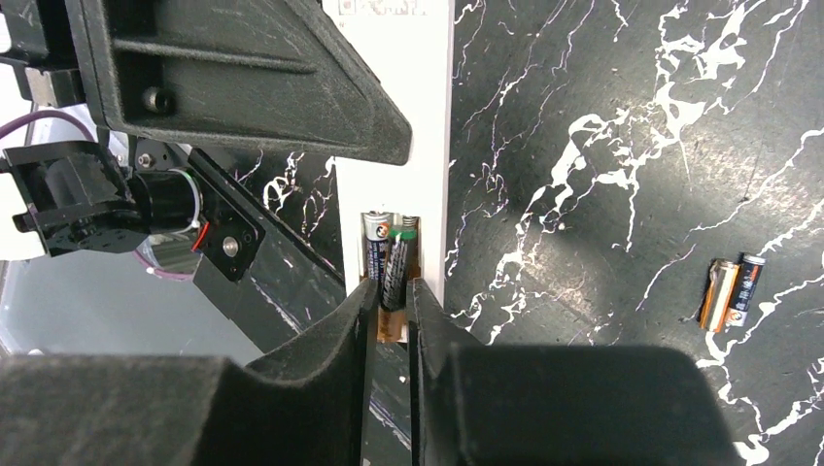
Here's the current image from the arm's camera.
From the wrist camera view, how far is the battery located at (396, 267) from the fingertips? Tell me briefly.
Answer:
The straight-line distance between the gripper tips and the battery located at (396, 267) is 1.0 cm.
